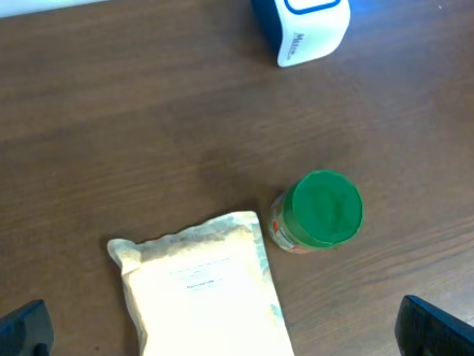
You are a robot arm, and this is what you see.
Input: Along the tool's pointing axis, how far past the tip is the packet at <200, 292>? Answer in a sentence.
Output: Counting only the direction the gripper points, the packet at <200, 292> is ahead of the jaw tips by 7.1 in.
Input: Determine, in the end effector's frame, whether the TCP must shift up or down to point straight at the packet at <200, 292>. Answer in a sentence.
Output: To aim directly at the packet at <200, 292>, the end effector must shift, in its own frame, down.
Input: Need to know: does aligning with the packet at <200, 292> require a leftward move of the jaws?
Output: Yes.
